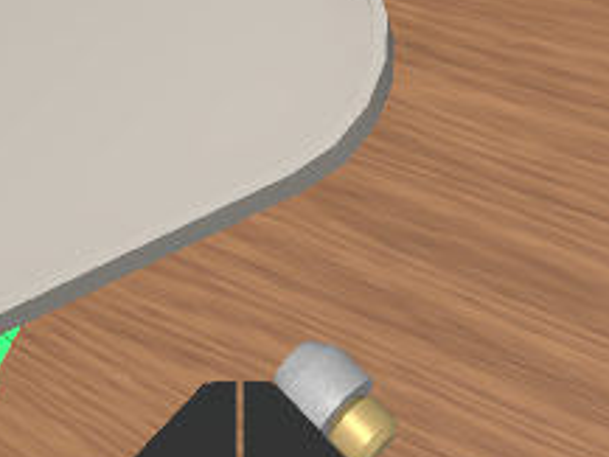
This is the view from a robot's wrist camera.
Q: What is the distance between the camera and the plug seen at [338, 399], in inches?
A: ~9.3 inches.
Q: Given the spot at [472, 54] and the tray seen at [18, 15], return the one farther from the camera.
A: The tray seen at [18, 15].
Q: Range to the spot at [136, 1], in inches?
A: ~12.5 inches.
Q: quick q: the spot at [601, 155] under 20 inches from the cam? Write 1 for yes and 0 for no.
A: 1
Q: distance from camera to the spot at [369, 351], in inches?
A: ~10.3 inches.
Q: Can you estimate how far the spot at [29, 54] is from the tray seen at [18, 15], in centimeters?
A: ~2.1 centimeters.
